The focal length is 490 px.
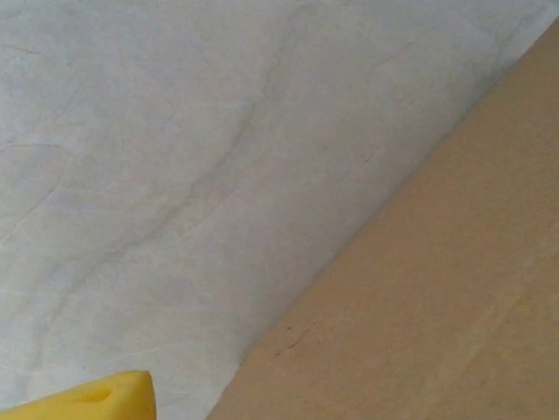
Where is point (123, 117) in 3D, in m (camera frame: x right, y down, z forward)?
(-0.087, -0.052, 0.268)

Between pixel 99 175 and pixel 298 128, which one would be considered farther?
pixel 298 128

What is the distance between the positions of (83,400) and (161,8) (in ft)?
0.841

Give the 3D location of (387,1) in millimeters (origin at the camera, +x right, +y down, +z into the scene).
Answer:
(71, -137, 322)

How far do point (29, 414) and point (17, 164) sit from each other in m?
0.209

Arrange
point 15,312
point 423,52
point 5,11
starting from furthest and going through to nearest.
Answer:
point 423,52 > point 5,11 > point 15,312

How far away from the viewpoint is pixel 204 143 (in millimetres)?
276

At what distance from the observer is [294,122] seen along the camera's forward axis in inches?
11.47

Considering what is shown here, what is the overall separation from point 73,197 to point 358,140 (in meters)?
0.167

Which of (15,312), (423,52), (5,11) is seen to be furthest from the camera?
(423,52)

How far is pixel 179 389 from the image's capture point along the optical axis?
0.823 ft

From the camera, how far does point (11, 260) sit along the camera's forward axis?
0.795 feet

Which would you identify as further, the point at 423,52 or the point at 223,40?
the point at 423,52

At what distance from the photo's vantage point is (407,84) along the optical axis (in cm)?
31.4

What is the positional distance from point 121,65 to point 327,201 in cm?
14.1

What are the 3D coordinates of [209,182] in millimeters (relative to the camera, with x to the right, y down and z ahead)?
(-39, -15, 273)

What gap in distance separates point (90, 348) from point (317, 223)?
14.0 centimetres

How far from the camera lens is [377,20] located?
0.317 meters

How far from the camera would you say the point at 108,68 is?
27.1 centimetres

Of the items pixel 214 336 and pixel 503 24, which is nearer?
pixel 214 336

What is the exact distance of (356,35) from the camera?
1.022 feet

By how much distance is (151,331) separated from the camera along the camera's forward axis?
253 mm

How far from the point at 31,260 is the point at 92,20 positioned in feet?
0.454
